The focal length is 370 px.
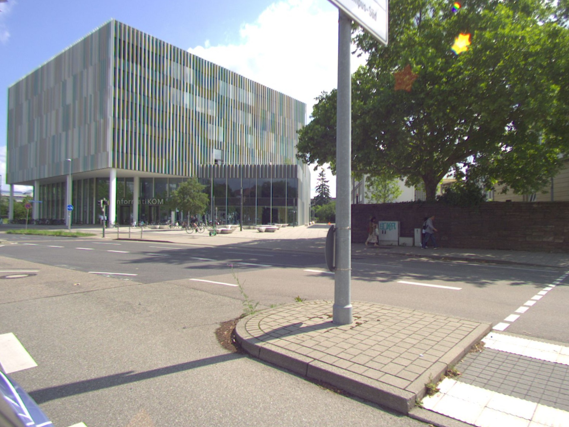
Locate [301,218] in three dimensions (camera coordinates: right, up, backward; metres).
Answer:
(3.27, -0.97, -68.18)

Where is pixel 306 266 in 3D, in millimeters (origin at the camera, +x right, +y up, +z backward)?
(715, -1624, -11558)

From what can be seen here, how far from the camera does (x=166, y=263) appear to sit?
40.2 ft

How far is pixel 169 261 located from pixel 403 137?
34.3 ft

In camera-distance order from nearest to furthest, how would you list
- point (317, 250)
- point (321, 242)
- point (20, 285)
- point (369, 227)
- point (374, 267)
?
point (20, 285)
point (374, 267)
point (317, 250)
point (369, 227)
point (321, 242)

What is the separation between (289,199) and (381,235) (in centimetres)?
4053

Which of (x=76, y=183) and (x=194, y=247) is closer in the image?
(x=194, y=247)

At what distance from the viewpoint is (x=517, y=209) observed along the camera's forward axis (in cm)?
1686

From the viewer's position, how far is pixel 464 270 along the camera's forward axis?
10.7 m

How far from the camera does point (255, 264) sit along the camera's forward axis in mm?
12328

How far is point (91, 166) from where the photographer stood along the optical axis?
54.5m

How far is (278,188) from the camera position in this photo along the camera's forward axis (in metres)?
60.7

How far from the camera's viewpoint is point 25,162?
236ft

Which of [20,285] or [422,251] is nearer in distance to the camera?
[20,285]

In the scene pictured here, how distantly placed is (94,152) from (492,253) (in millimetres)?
53701

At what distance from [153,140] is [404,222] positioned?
46109 millimetres

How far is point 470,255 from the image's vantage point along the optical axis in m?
15.3

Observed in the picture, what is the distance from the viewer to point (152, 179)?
6271 cm

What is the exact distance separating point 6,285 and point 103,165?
48.7m

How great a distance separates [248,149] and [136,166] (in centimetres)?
2305

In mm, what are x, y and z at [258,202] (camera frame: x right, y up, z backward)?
(-4204, 1730, -61084)

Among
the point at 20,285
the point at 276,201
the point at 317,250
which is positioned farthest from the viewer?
the point at 276,201

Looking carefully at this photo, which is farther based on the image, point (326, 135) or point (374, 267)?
point (326, 135)
